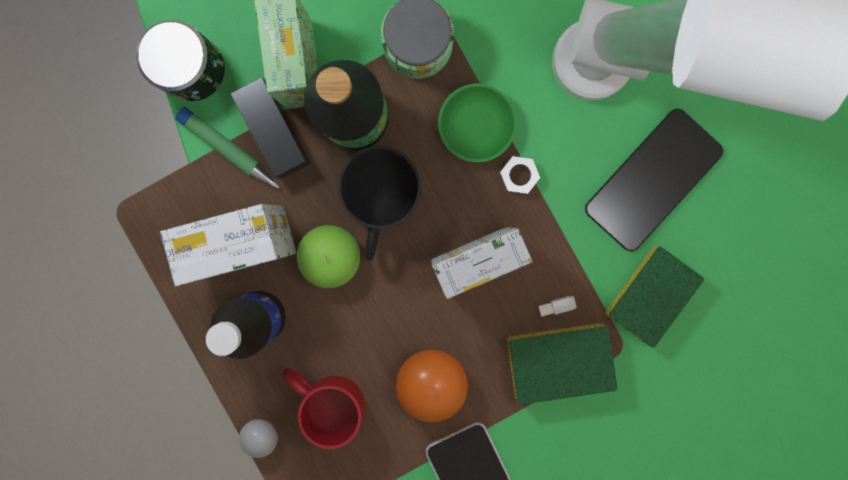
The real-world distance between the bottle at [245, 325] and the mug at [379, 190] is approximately 0.25 m.
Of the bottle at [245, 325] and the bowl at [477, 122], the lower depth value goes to the bottle.
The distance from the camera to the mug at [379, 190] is 1.25 m.
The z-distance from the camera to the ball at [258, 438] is 1.21 m.
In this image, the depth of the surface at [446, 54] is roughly 1.17 m.
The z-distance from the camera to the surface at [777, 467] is 1.26 m.
